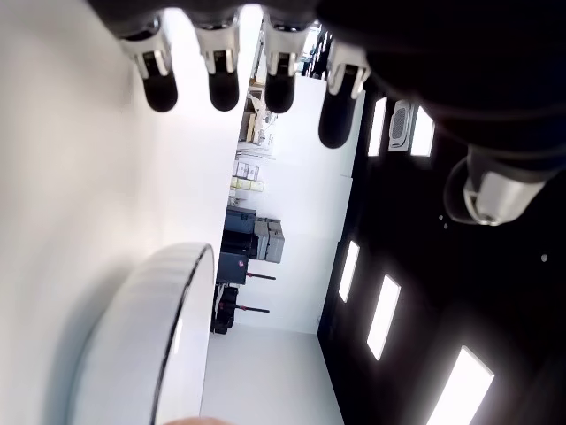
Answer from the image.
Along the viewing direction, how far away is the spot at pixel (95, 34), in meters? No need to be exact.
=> 0.09 m.
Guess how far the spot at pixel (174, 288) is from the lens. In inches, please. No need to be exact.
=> 4 in.
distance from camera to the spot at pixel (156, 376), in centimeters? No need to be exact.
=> 8 cm.
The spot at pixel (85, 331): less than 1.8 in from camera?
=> Nope.
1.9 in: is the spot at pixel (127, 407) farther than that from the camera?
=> Yep.
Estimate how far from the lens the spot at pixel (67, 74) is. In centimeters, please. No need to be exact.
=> 8 cm.
